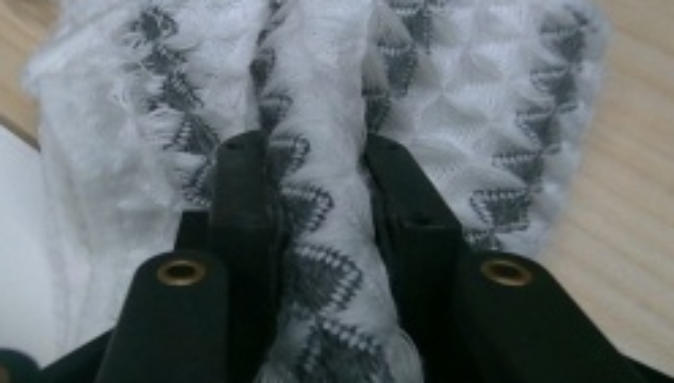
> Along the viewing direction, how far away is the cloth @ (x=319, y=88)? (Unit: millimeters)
86
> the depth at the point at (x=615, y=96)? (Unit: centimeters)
15.7
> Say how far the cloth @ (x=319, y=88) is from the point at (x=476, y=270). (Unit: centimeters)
3.3
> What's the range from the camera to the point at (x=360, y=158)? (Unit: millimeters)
86
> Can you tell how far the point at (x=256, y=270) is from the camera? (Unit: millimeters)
74
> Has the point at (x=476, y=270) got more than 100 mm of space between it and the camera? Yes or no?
No.
